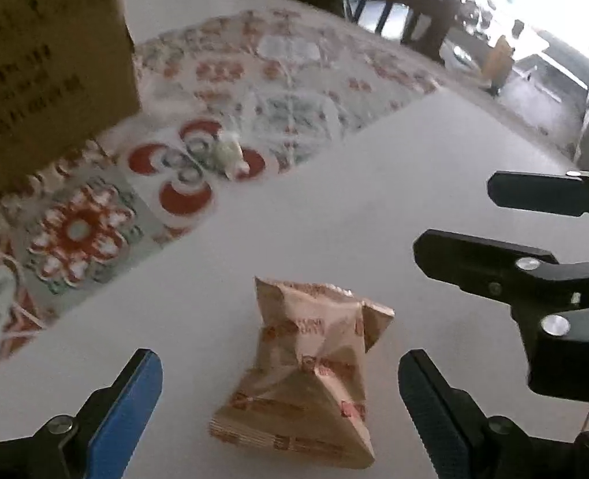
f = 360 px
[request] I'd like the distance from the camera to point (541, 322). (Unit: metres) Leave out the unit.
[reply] 0.062
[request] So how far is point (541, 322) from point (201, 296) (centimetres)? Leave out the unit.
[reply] 15.3
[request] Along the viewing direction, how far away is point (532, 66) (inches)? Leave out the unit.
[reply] 95.1
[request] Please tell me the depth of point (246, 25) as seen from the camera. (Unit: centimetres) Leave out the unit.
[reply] 39.4
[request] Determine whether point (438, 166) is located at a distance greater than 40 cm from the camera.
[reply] no
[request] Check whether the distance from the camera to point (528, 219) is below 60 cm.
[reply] yes
